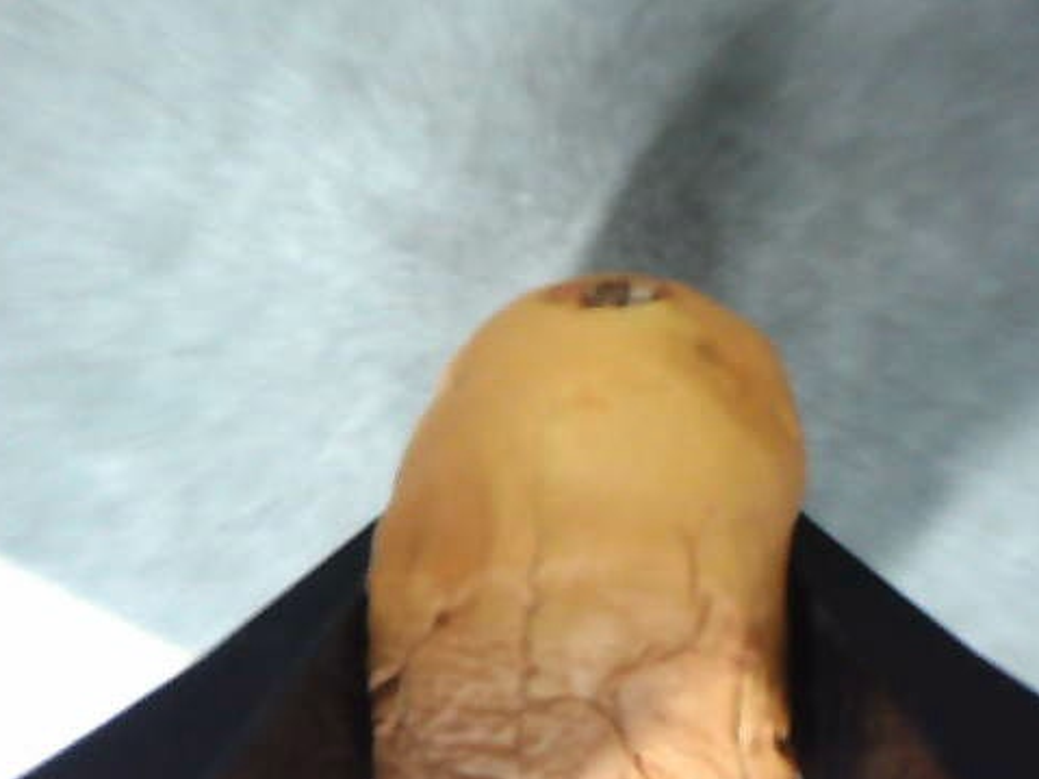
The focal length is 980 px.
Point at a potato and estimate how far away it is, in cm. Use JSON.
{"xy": [588, 550], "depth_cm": 8.7}
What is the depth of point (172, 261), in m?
0.16
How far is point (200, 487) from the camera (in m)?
0.18
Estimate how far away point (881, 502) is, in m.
0.16
